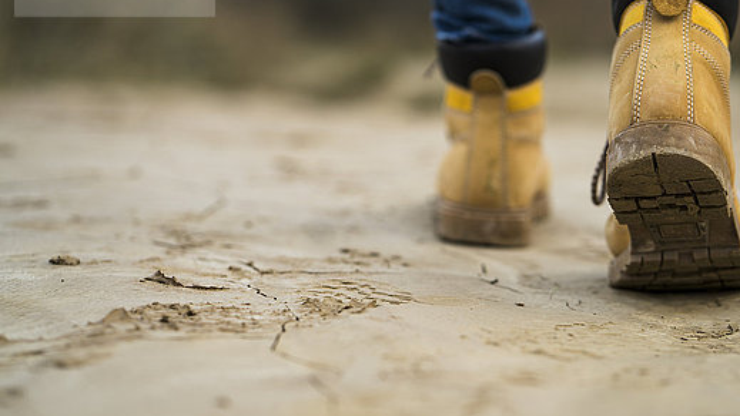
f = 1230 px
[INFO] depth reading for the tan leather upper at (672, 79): 89.2cm.
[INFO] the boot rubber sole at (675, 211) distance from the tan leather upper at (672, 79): 9.6cm.
